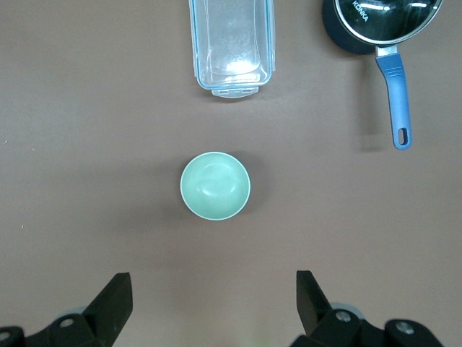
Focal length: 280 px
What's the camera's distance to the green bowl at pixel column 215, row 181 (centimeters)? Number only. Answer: 57.4
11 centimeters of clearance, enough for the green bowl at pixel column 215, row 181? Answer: no
